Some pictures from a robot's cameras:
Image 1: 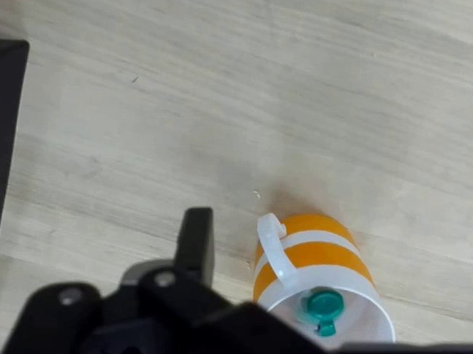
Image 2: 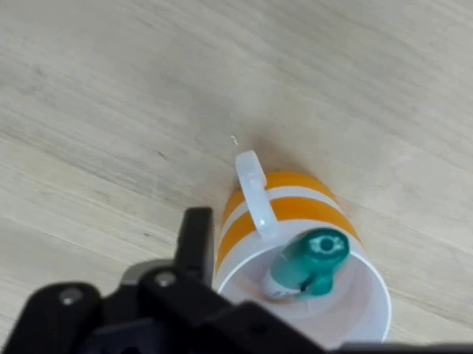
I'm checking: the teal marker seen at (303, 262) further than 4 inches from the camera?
yes
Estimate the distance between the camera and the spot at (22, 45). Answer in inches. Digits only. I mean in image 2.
10.1
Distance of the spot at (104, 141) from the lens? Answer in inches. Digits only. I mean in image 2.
10.7
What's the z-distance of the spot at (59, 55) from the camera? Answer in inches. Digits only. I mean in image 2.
10.1
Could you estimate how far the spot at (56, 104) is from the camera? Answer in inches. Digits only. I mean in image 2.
10.5
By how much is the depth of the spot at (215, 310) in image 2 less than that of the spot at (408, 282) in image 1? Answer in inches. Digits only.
9.9
